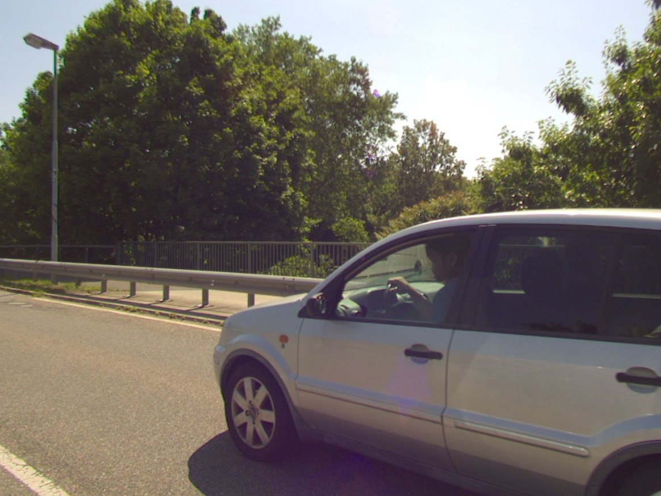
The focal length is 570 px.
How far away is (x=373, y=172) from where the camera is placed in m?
41.9

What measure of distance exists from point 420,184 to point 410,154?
3716 millimetres

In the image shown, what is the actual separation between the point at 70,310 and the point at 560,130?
10.8 m

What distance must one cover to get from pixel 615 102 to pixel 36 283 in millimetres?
15410

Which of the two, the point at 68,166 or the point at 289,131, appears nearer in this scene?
the point at 68,166

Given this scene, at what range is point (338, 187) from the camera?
3870 cm

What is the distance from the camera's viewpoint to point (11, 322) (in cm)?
971

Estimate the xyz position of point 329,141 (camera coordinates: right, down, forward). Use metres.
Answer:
(-0.03, -8.44, 45.86)

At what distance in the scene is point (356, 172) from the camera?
41.2 m

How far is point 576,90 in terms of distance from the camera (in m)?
11.6

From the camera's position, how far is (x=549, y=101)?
466 inches

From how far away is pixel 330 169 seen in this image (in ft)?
127

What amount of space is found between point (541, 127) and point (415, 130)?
38123mm

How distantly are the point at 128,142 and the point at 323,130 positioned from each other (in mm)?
19267

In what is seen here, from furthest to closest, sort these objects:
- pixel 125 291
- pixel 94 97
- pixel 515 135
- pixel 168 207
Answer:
1. pixel 94 97
2. pixel 168 207
3. pixel 125 291
4. pixel 515 135

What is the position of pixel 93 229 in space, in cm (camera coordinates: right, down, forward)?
(-960, -77, 2366)

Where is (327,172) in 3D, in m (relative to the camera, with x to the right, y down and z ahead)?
(-0.15, -5.13, 39.37)

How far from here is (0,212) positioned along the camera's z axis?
98.7 feet

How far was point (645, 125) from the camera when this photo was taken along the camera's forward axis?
1065 centimetres

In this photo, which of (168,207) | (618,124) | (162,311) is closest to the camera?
(162,311)

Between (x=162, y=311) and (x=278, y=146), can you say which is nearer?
(x=162, y=311)

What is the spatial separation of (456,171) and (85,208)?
1304 inches

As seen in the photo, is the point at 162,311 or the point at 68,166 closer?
the point at 162,311
